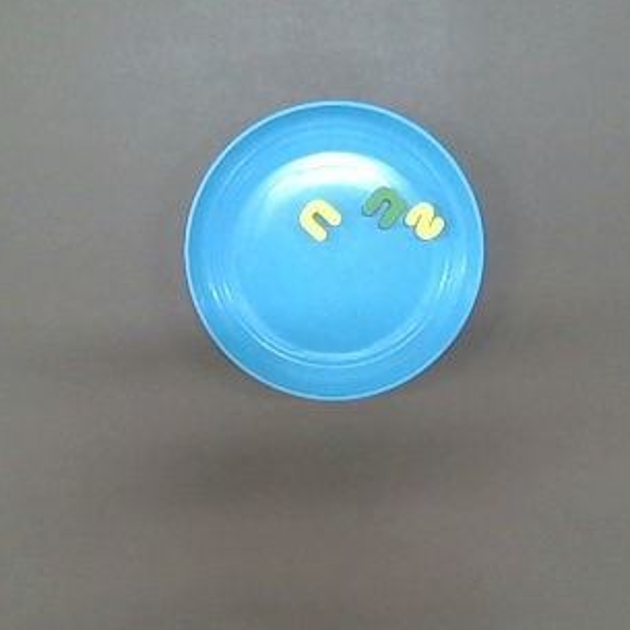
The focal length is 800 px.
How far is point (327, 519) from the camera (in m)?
0.599
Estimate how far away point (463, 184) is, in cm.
51.8
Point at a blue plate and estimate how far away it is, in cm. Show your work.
Location: (335, 234)
Edges: (334, 102), (334, 399)
Apparent size = 399 - 102 = 297 px
True size ~ 19.7 cm
Distance = focal length * true size / apparent size = 800 * 19.7 / 297 = 53.1 cm
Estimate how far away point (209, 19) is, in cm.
52.0
